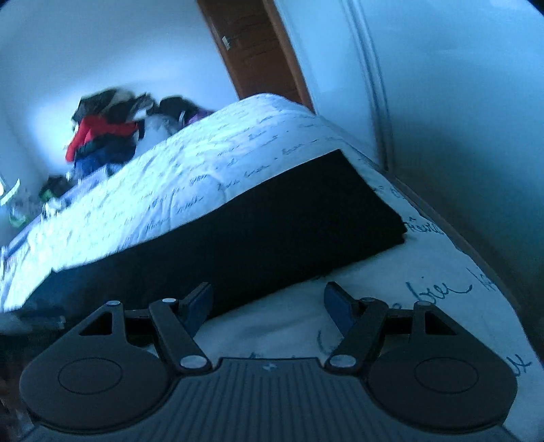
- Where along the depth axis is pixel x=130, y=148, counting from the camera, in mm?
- 1697 millimetres
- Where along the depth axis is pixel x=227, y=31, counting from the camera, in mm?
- 1797 millimetres
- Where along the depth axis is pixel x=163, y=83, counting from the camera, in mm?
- 2048 millimetres
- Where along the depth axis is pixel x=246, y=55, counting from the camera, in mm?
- 2046 millimetres
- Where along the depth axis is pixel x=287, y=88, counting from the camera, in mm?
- 2292 millimetres
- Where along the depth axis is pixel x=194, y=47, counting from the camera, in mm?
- 1899 millimetres
